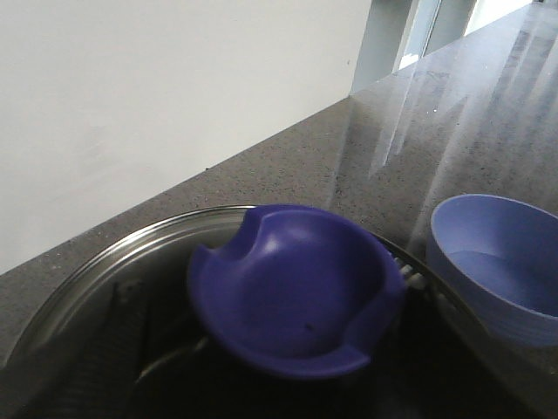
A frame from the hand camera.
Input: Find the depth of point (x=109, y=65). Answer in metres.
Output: Around 0.345 m.
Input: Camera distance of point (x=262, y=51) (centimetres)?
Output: Around 50.0 cm.
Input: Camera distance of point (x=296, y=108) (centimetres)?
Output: Around 62.5 cm.
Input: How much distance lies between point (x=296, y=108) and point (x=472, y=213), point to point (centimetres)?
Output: Around 30.6 cm.
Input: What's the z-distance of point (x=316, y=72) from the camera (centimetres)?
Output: Around 62.5 cm.
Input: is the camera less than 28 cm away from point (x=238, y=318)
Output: Yep.
